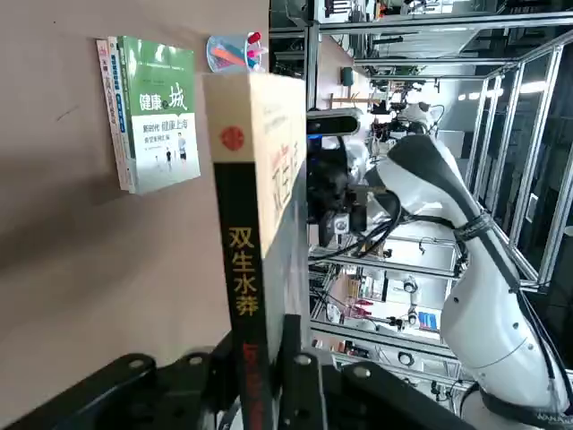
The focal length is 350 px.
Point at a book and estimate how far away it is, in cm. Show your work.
Location: (104, 57)
Endpoints: (102, 40), (124, 190)
Size in the image = sqrt((124 - 102)**2 + (190 - 40)**2) = 152 px
Physical size ~ 22.8 cm
Distance = focal length * physical size / size in the image = 350 * 22.8 / 152 = 52.5 cm
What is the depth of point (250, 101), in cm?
8.0
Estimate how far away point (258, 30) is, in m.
1.03
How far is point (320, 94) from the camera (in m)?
1.88
